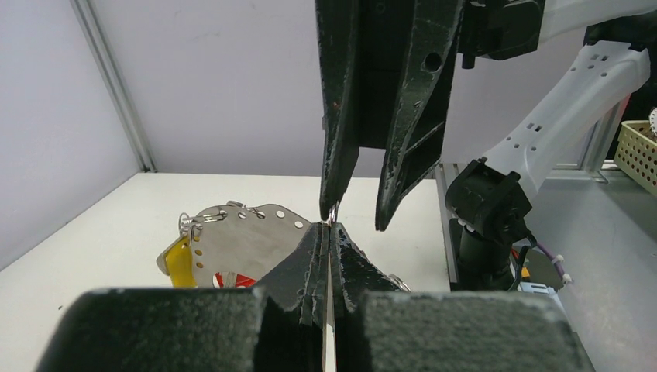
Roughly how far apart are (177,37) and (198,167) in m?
0.291

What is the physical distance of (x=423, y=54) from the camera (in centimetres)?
15.6

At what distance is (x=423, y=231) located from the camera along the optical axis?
1.755ft

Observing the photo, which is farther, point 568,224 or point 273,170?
point 273,170

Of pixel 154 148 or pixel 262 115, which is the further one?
pixel 154 148

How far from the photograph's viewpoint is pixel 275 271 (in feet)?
0.298

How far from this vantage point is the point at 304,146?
747 millimetres

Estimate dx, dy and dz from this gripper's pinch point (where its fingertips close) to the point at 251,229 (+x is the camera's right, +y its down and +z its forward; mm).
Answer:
(-39, 2, 20)

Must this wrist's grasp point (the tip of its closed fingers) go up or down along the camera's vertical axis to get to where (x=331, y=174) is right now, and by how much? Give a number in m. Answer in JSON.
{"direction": "up", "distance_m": 0.025}

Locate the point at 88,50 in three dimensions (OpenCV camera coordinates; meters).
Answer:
(-0.503, -0.285, 0.684)

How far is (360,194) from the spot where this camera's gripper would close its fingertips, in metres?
0.485

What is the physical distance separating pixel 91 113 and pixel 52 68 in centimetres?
10.3

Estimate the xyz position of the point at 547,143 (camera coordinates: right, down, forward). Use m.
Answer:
(0.237, -0.050, 0.369)

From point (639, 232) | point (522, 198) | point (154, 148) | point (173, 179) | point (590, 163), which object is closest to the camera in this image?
point (522, 198)

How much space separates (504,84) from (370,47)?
1.786 feet

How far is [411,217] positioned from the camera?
1.855ft

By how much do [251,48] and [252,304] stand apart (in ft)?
2.330

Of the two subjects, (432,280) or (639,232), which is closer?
(432,280)

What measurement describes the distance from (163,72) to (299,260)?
76.4cm

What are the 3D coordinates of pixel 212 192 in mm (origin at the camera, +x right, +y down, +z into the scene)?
(-240, 7, 672)

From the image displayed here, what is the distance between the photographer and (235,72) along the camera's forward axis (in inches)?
27.24

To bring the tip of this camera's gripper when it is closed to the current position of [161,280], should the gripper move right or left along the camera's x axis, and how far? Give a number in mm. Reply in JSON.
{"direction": "left", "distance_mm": 242}

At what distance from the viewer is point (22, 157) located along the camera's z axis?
1.852ft

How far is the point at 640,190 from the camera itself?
57.5 cm

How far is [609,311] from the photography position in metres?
0.385

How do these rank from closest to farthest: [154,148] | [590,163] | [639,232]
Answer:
[639,232] < [590,163] < [154,148]

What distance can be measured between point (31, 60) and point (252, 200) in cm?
45.0
